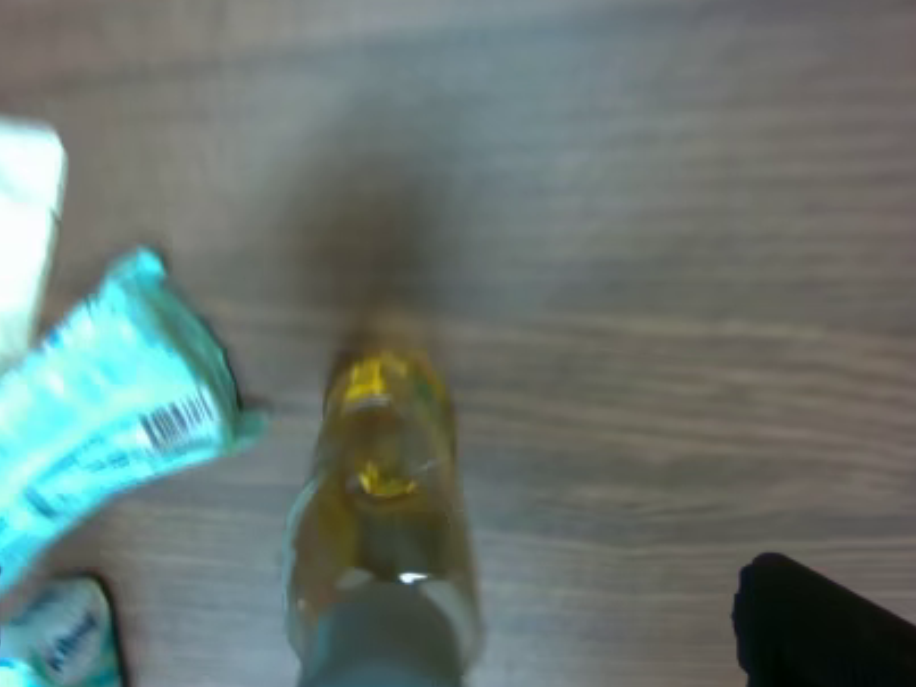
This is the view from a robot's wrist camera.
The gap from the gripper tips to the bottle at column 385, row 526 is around 64mm.
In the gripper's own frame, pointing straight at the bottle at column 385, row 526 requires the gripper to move down.
